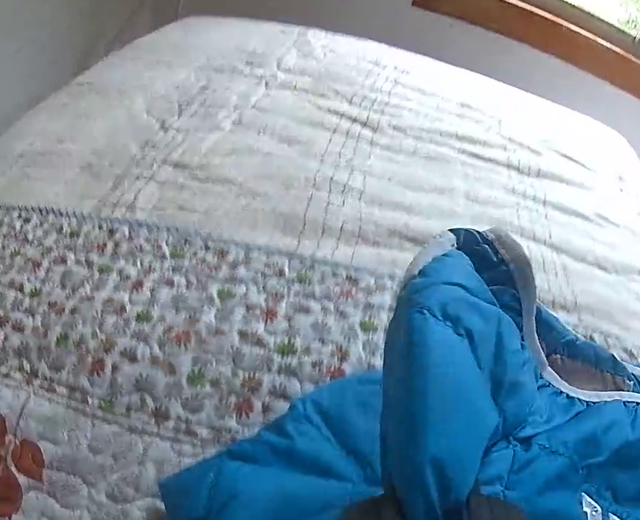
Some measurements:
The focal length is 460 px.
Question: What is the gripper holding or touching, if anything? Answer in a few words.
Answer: a blue padded garment

Question: What is the depth value of the quilt @ (57, 386)? I need it in cm.
Answer: 25.9 cm

Question: How far off is the surface at (235, 204) from the quilt @ (57, 386)? I need it in cm.
Answer: 21.9 cm

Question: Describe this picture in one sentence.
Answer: A blue padded garment with pale trim lies on a bed covered in white and leaf-patterned quilted fabric, with a wood-framed window behind.

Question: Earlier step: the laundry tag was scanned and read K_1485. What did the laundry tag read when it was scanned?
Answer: The laundry tag read K_1485.

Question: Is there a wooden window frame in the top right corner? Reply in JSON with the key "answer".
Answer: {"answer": "yes"}

